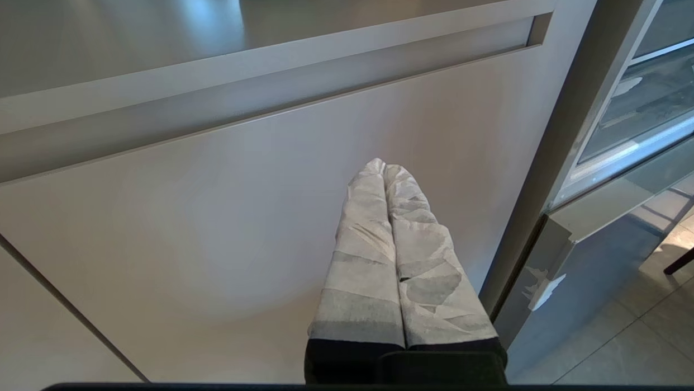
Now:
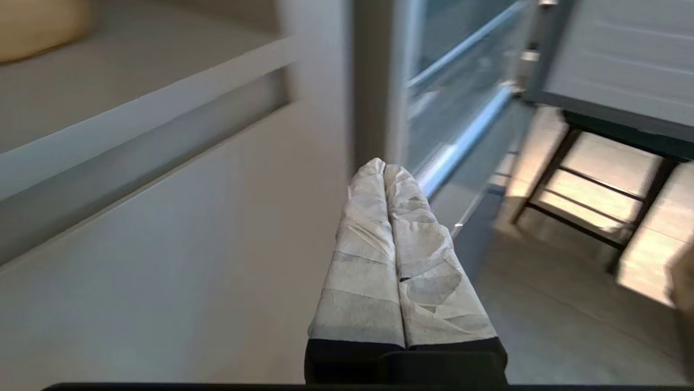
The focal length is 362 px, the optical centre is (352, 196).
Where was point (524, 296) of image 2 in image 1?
[659, 350]
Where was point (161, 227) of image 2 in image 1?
[445, 99]
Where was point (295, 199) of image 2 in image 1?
[509, 126]
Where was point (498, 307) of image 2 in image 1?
[623, 349]
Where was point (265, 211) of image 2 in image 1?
[491, 124]
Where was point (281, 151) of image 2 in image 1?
[520, 81]
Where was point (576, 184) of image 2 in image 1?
out of view
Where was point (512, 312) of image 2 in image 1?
[638, 360]
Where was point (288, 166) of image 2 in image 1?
[518, 95]
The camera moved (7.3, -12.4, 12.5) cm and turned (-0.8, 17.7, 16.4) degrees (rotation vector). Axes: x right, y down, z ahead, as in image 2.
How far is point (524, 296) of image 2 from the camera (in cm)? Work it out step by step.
Match in image 1: (659, 350)
Lens distortion: small
Corrected for the turn = (659, 350) rotated by (0.8, -17.7, -16.4) degrees = (525, 255)
Shift in y = 255 - 296 = -41 px
Pixels from centre = 255 - 196 = 59 px
Depth = (focal length · move down - pixels from centre · move ahead) / shift = (362 · (-12.4) - 59 · 12.5) / (-41) = (-4488.8 - 737.5) / (-41) = -5226.3 / (-41) = 127.5 cm
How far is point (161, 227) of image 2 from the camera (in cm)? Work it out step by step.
Match in image 1: (445, 99)
Lens distortion: small
Corrected for the turn = (445, 99) rotated by (0.8, -17.7, -16.4) degrees = (302, 89)
Shift in x = 302 - 161 = 141 px
Pixels from centre = 302 - 352 = -50 px
Depth = (focal length · move right - pixels from centre · move ahead) / shift = (362 · 7.3 - (-50) · 12.5) / 141 = (2642.6 - (-625)) / 141 = 3267.6 / 141 = 23.2 cm
